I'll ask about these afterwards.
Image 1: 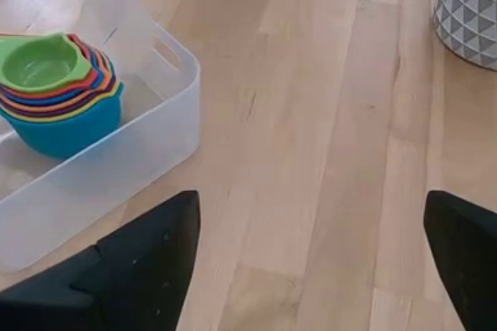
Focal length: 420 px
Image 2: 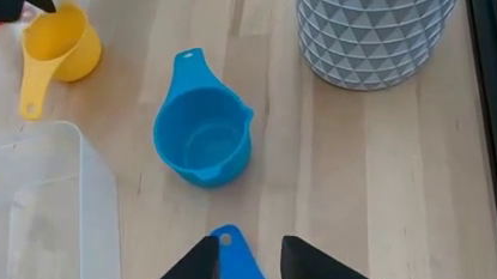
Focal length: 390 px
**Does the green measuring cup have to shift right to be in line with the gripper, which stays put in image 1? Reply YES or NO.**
YES

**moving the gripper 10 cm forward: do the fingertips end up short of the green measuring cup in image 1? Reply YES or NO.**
YES

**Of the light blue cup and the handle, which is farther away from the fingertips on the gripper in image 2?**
The handle

